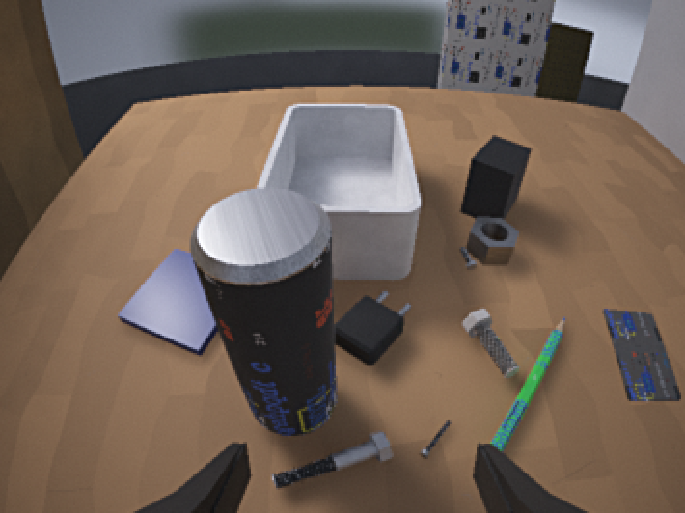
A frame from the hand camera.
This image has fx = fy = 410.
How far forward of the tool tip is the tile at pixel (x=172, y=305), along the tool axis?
0.179 metres.
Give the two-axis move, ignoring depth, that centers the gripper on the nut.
0.100 metres right; 0.035 metres up.
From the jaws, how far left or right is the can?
0.030 metres left.
